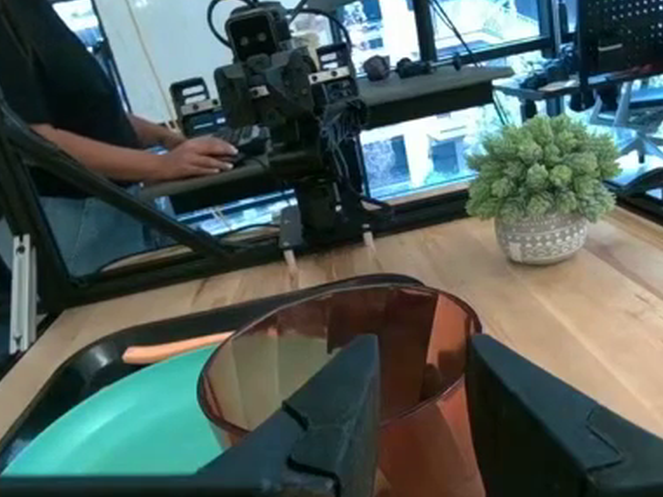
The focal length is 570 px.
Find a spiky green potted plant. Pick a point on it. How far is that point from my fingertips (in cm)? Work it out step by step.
Where the fingertips would meet: at (429, 356), depth ≈ 10.9 cm
Spiky green potted plant: at (543, 164), depth ≈ 54.2 cm
Ahead = object depth - fingertip depth = 54.2 - 10.9 = 43.3 cm
Right of the fingertips ≈ 15.2 cm
Down from the fingertips ≈ -11.1 cm
Straight-line distance = sqrt(ahead^2 + right^2 + down^2) = sqrt(43.3^2 + 15.2^2 + (-11.1)^2) = 47.2 cm
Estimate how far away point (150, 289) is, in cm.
75.5
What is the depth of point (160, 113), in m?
3.03
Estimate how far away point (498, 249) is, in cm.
65.1
